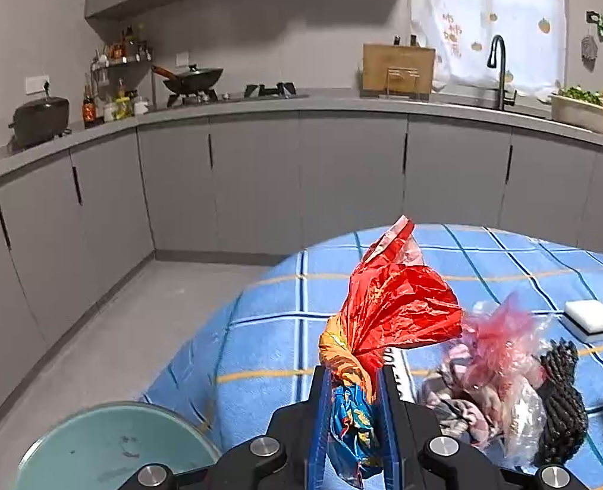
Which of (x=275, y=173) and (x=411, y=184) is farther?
(x=275, y=173)

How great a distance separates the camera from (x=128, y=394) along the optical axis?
41.39 inches

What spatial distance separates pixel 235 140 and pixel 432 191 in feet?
2.802

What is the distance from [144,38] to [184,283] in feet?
5.274

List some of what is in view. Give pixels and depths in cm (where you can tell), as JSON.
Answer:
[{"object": "small white block", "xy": [592, 317], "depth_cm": 30.6}, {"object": "pale green bin", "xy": [101, 466], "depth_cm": 28.6}, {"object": "red snack wrapper", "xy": [393, 307]}]

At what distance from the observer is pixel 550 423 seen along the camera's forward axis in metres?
0.191

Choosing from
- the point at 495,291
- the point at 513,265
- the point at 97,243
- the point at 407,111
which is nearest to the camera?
the point at 495,291

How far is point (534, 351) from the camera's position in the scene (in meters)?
0.250

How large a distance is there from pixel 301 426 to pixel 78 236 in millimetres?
1529

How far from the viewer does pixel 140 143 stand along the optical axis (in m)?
1.634

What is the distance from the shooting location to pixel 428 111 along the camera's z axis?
129.4cm

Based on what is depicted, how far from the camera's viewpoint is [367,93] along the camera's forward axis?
1760mm

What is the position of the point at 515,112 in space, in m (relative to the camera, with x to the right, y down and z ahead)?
(1.038, -0.703, 1.531)

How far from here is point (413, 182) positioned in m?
1.436

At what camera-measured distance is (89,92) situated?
71.20 inches

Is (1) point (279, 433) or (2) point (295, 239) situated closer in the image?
(1) point (279, 433)

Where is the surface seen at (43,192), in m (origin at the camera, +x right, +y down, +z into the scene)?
(-0.952, -0.217, 1.093)

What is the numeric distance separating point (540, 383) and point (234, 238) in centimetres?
159.6
